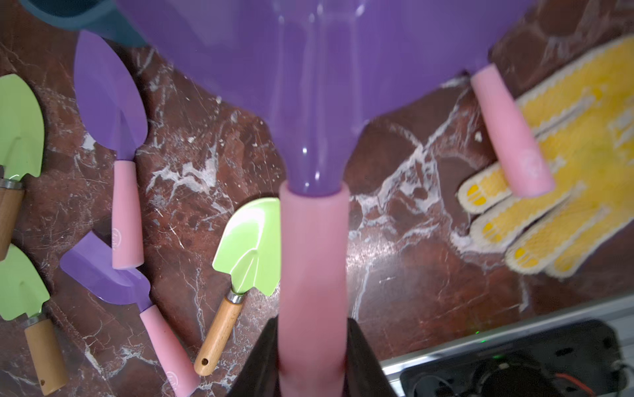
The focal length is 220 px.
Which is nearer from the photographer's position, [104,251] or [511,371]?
[511,371]

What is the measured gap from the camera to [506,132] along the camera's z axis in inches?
6.87

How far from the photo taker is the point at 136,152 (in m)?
0.238

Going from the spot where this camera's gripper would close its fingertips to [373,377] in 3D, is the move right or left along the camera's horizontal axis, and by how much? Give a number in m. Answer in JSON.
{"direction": "right", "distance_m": 0.017}

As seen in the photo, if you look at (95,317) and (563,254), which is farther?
(95,317)

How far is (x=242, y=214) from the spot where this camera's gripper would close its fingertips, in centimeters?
15.6

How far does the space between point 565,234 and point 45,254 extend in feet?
1.843

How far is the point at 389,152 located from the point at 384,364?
217 millimetres

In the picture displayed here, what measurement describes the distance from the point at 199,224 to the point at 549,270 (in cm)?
34.9

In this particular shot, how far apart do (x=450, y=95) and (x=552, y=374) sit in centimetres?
25.9

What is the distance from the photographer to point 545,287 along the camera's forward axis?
0.216 meters

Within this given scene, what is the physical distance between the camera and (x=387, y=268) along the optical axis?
230 mm

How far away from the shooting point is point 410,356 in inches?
9.63

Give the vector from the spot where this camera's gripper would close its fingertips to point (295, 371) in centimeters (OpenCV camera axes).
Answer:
(-0.5, -0.2, -2.7)

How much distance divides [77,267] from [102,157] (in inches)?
4.66

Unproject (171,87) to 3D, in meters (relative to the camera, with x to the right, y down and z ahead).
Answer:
(-0.138, -0.104, 0.223)

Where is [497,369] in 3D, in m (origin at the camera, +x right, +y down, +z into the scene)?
(0.180, 0.151, 0.212)

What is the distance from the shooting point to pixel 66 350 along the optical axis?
0.987 ft

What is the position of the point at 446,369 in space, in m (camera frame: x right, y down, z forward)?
(0.141, 0.163, 0.230)

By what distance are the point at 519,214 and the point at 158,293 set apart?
0.390 metres

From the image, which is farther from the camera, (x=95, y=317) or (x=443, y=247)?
(x=95, y=317)

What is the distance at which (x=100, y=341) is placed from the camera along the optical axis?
0.292 m

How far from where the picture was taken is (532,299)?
8.63 inches

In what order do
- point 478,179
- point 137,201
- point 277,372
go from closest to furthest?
1. point 277,372
2. point 478,179
3. point 137,201

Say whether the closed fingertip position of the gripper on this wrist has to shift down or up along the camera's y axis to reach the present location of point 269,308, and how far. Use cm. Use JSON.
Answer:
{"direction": "down", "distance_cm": 6.5}

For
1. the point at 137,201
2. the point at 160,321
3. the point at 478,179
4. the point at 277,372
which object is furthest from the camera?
the point at 160,321

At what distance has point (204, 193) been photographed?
0.784 feet
